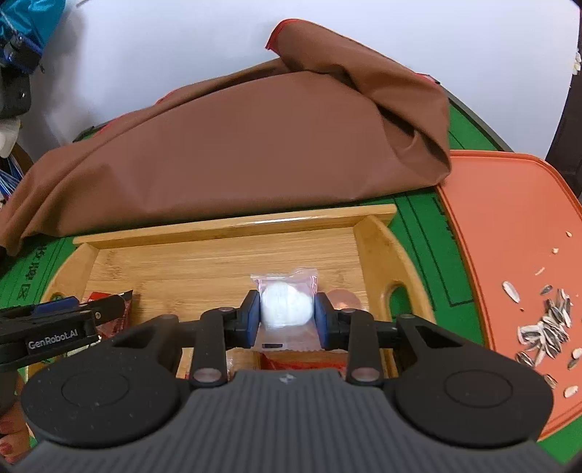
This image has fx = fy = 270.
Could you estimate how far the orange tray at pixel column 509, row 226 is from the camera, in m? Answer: 0.233 m or so.
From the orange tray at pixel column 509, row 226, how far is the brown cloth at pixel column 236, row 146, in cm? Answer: Somewhere around 33.1 cm.
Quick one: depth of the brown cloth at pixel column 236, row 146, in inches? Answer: Depth: 11.7 in.
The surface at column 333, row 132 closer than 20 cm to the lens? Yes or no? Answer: No.
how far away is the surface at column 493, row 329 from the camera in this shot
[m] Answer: That's 0.172 m.
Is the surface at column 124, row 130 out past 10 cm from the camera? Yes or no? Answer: Yes.
